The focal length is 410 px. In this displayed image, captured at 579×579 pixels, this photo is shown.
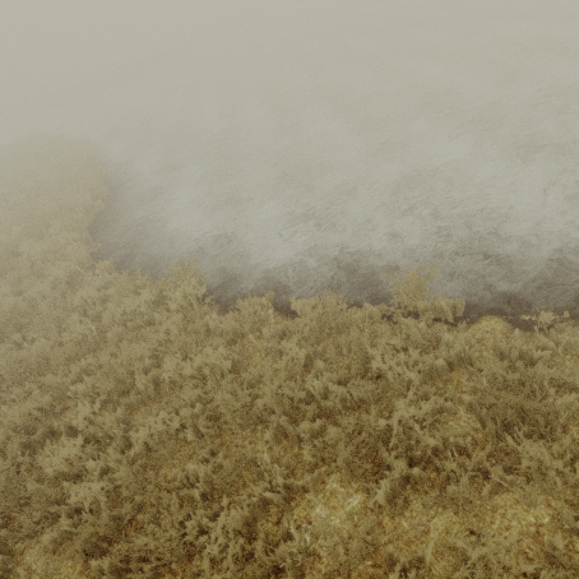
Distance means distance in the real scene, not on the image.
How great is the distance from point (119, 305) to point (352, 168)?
6.48 m

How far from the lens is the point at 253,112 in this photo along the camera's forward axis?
58.4 ft

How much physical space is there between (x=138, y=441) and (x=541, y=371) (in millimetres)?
4324

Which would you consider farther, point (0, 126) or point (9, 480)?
point (0, 126)

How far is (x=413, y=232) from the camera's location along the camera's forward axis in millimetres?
7340

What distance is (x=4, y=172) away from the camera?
19075mm

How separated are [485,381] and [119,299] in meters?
6.04

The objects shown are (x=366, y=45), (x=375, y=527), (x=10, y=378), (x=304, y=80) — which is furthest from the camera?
(x=366, y=45)

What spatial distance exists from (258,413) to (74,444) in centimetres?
246

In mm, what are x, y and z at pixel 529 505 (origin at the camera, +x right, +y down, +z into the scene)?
(2091, 1870, 3520)

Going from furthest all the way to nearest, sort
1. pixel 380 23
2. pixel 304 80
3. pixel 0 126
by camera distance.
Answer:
pixel 0 126
pixel 380 23
pixel 304 80

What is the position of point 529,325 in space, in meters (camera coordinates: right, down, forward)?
(2.96, 0.44, 4.95)

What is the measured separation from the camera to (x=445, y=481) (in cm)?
374

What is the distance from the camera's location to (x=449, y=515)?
3.65 m

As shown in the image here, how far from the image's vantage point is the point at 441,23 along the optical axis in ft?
72.9

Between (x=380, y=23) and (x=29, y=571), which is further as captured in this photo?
(x=380, y=23)

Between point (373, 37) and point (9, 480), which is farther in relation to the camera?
point (373, 37)

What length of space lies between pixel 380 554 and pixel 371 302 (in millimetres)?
3312

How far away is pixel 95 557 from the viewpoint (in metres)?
4.18

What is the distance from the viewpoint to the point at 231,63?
107ft

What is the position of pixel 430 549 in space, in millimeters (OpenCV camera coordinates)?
(1124, 2055, 3248)

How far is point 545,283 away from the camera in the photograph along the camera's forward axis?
544 centimetres

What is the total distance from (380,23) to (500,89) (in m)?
21.3
